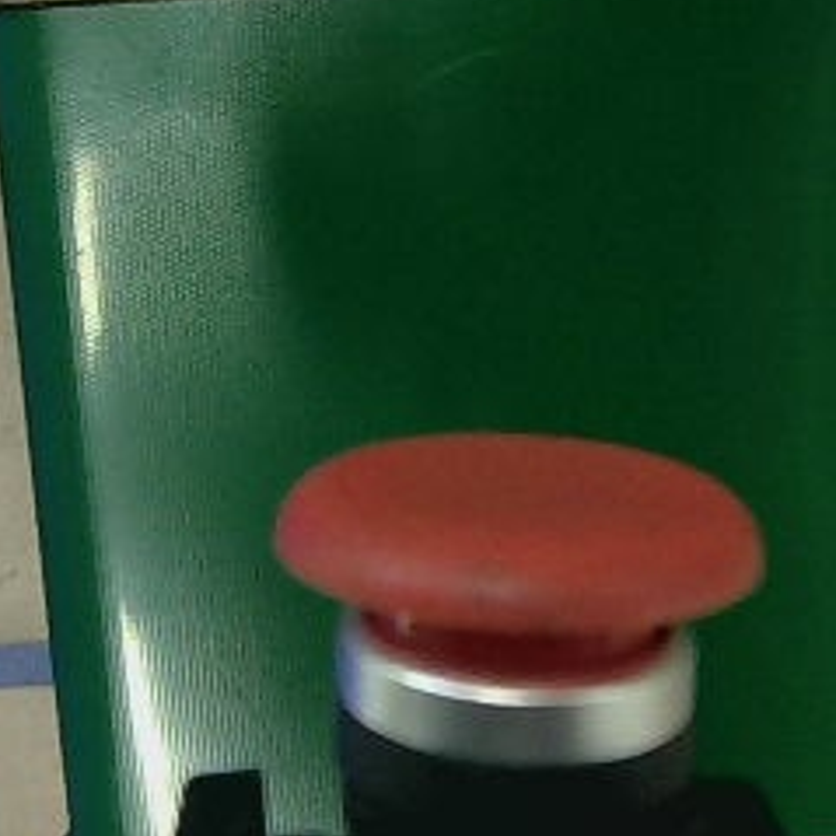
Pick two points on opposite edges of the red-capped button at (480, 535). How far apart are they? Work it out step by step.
Real size ≈ 4.6 cm
Endpoints: (281, 520), (759, 556)
Size in the image = sqrt((759 - 281)^2 + (556 - 520)^2) = 479 px
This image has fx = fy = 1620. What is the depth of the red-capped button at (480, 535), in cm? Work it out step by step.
Depth = focal length * real size / size in the image = 1620 * 4.6 / 479 = 15.6 cm
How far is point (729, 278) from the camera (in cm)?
26.6
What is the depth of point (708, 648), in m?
0.28
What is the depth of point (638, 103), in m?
0.26
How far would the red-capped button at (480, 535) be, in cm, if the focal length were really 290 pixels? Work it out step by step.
Depth = focal length * real size / size in the image = 290 * 4.6 / 479 = 2.8 cm
